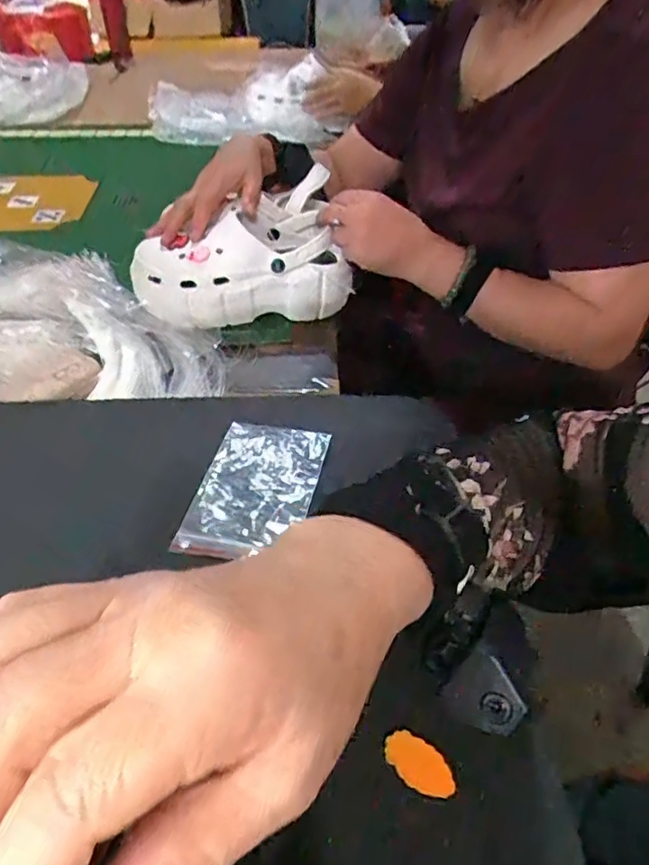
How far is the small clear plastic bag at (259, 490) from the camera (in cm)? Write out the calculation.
Opposite edges: (170, 552), (331, 437)
Physical size ≈ 12.4 cm
Size in the image = sqrt((331 - 170)^2 + (552 - 437)^2) = 198 px
Focal length ≈ 590 px
Distance = focal length * physical size / size in the image = 590 * 12.4 / 198 = 36.9 cm
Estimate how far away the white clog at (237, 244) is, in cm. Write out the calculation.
Opposite edges: (146, 308), (329, 229)
Physical size ≈ 23.9 cm
Size in the image = sqrt((329 - 146)^2 + (308 - 229)^2) = 199 px
Distance = focal length * physical size / size in the image = 590 * 23.9 / 199 = 70.9 cm
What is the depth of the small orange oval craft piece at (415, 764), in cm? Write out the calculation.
Opposite edges: (389, 734), (451, 796)
Physical size ≈ 3.7 cm
Size in the image = sqrt((451 - 389)^2 + (796 - 734)^2) = 88 px
Distance = focal length * physical size / size in the image = 590 * 3.7 / 88 = 24.8 cm
